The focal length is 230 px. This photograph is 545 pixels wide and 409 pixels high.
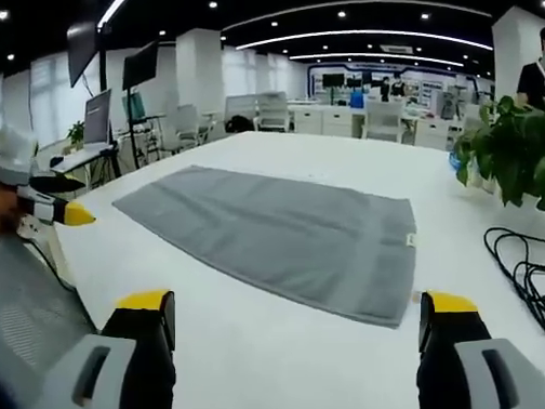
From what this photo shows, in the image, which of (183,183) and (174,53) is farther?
(174,53)

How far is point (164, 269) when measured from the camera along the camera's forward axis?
320mm

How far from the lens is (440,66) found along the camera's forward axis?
4.247 m

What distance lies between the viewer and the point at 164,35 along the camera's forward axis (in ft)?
11.704

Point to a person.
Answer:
(544, 70)

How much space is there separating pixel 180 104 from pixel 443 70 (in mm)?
6927

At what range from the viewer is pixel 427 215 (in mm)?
392

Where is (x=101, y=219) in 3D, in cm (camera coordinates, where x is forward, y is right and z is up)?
(47.1, -44.5, -4.3)

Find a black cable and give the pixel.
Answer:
(528, 265)

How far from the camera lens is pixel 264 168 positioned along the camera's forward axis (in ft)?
2.338

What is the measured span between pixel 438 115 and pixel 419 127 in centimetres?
80.9

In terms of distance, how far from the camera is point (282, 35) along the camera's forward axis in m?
4.538

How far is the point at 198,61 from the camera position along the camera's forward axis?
147.98 inches

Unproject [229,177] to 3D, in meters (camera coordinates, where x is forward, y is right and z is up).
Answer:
(0.653, -0.124, 0.076)

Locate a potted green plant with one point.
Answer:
(522,153)

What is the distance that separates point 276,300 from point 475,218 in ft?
1.492

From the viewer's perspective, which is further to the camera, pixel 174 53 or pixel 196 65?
pixel 174 53

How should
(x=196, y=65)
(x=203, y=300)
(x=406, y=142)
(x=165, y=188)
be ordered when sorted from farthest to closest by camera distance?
(x=196, y=65)
(x=406, y=142)
(x=165, y=188)
(x=203, y=300)

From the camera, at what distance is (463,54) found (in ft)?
11.353

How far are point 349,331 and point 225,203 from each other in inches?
14.80
